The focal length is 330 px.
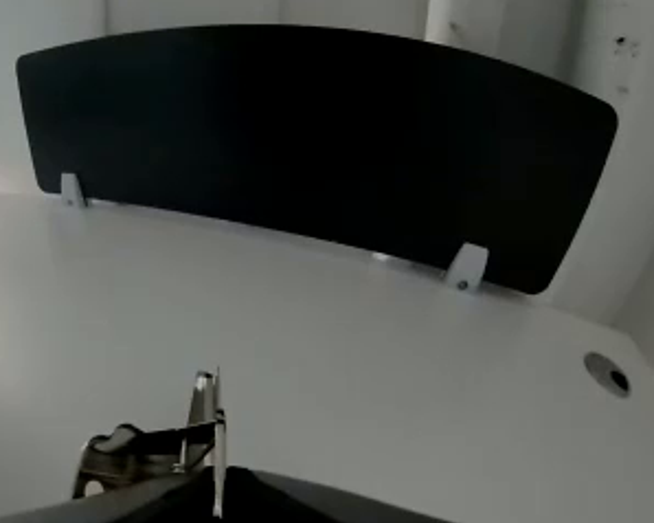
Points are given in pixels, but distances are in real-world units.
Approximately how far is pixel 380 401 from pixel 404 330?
0.333ft

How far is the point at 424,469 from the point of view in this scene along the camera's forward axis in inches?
8.05

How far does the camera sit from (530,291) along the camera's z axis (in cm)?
43.2

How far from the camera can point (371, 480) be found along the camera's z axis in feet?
0.617

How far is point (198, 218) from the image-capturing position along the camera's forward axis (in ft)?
1.570

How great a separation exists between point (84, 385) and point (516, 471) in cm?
33.1

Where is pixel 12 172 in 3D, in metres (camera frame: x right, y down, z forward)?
(-0.700, -0.240, 0.541)

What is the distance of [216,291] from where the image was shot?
32.8cm

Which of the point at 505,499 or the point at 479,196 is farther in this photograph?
the point at 479,196

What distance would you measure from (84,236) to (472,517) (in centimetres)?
51.9

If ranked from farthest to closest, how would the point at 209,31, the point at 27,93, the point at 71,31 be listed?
the point at 71,31 > the point at 27,93 > the point at 209,31

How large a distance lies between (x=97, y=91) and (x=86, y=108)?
0.115 ft

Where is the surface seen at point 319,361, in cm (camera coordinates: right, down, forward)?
(-0.4, 8.2, 27.1)

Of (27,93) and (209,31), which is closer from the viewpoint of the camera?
(209,31)

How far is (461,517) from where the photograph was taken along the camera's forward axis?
0.586ft

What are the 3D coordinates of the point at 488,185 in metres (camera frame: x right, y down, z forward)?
(0.185, -0.087, 0.385)

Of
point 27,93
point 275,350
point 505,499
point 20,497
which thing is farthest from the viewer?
point 27,93

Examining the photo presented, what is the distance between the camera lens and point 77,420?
161 millimetres

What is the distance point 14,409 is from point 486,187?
1.630 ft

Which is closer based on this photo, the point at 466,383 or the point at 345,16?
the point at 466,383

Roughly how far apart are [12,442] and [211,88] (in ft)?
1.356

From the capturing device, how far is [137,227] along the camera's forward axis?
425 millimetres

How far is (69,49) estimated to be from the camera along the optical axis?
348mm
